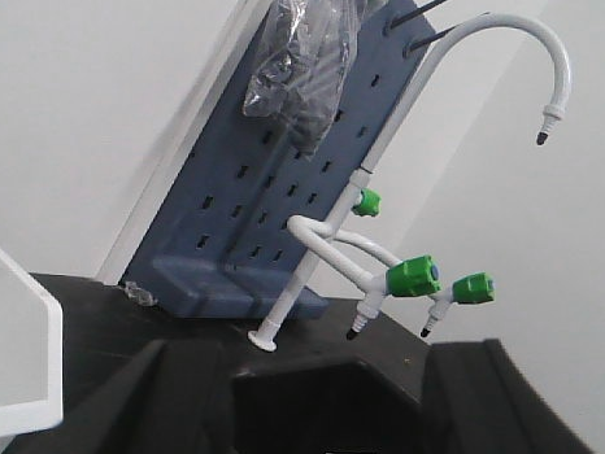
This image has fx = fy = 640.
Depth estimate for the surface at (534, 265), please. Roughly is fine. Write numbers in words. One thousand two hundred eighty millimetres.
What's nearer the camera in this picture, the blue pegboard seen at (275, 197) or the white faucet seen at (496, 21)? The white faucet.
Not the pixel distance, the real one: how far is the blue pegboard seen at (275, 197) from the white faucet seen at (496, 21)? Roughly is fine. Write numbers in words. Three hundred eighty-six millimetres.
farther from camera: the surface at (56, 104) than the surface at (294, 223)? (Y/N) N.
